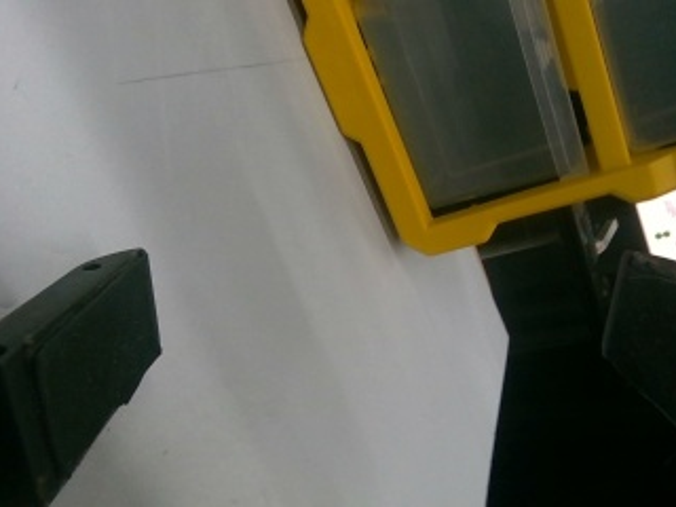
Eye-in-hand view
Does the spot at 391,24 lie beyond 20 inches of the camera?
No
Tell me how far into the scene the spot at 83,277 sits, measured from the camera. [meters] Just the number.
0.074
